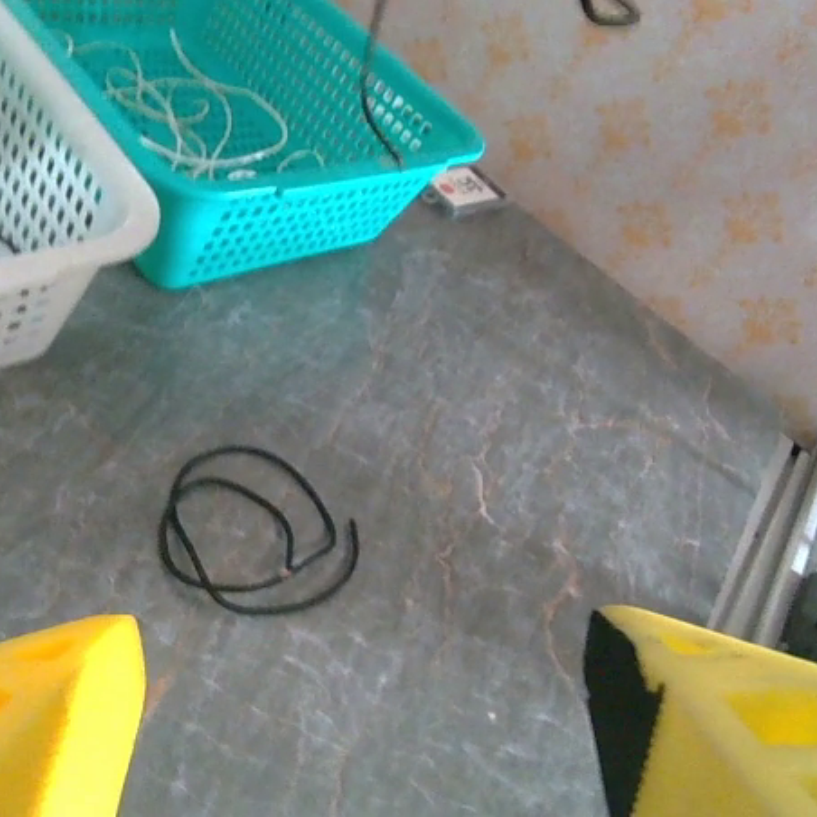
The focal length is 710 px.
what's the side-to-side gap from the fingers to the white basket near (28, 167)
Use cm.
Left by 17.1 cm
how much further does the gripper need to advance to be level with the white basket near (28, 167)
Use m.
0.303 m
